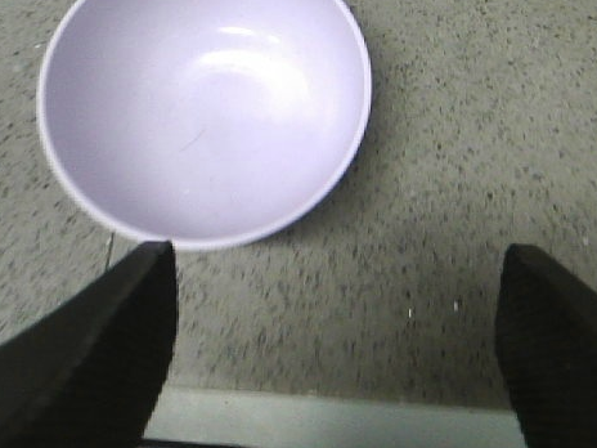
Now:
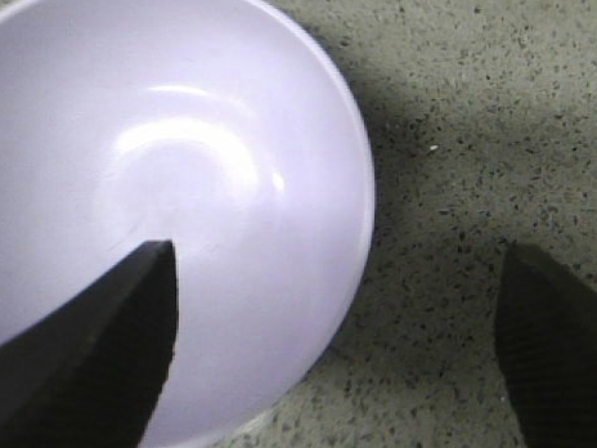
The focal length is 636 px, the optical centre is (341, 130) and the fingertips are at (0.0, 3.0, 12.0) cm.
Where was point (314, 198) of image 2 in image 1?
[328, 106]
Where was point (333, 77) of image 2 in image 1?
[350, 22]
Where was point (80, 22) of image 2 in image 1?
out of view
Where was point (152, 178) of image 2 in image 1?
[216, 91]
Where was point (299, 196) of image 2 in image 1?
[317, 105]
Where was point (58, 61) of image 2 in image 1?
[152, 6]
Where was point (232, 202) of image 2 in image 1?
[270, 109]
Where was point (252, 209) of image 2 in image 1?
[285, 114]
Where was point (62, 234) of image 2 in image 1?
[151, 127]
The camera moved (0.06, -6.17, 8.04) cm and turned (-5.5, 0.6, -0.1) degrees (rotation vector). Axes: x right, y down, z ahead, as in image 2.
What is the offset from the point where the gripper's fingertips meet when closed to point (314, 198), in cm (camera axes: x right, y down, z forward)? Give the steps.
Match in image 1: (328, 106)
Lens distortion: small
Without the rotation = (328, 106) rotated by (5.5, -0.6, 0.1) degrees = (321, 44)
Disparity in y = 44 - 198 = -154 px
Pixels from centre = 44 - 130 = -86 px
Depth = (focal length · move down - pixels from centre · move ahead) / disparity = (636 · (-6.17) - (-86) · 8.04) / (-154) = (-3924.12 - (-691.44)) / (-154) = -3232.68 / (-154) = 21.0 cm
Right of the camera = (x - centre x) · depth / focal length = (314 - 341) · 21.0 / 636 = -0.9 cm
Down from the camera = (y - centre y) · depth / focal length = (198 - 130) · 21.0 / 636 = 2.2 cm
From the fingertips = (right, down, depth) - fingertips = (-0.9, 2.2, 21.0) - (0.0, 3.0, 12.0) = (-0.9, -0.8, 9.0) cm
Between the fingers? no
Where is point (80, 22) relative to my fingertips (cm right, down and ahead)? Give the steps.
Match in image 1: out of view, so can't triangulate
Depth by eye ≈ 20.2 cm
Right of the camera = (x - centre x) · depth / focal length = (80 - 341) · 20.2 / 636 = -8.3 cm
Down from the camera = (y - centre y) · depth / focal length = (22 - 130) · 20.2 / 636 = -3.4 cm
From the fingertips = (right, down, depth) - fingertips = (-8.3, -3.4, 20.2) - (0.0, 3.0, 12.0) = (-8.3, -6.4, 8.2) cm
Between the fingers? no
